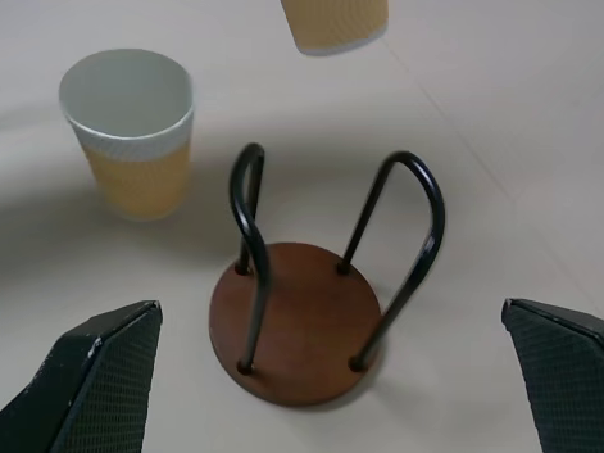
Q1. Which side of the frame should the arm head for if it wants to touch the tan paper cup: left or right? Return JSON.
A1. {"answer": "left"}

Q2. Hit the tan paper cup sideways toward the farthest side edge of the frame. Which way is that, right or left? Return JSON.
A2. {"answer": "right"}

